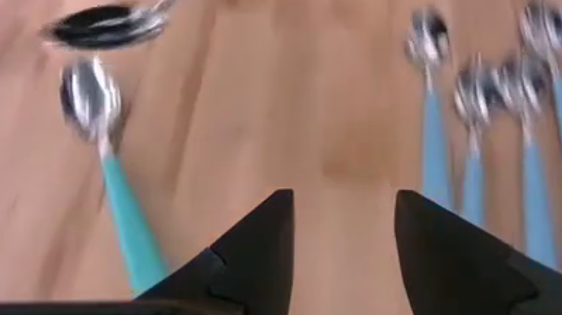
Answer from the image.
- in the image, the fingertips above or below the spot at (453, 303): above
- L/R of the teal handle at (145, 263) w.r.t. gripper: left
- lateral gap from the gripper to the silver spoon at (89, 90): left: 15.5 centimeters
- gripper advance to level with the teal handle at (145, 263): 11.0 centimeters
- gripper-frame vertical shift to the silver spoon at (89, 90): down: 2.4 centimeters
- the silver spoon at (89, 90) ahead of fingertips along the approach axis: 19.9 centimeters
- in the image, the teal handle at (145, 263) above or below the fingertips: below
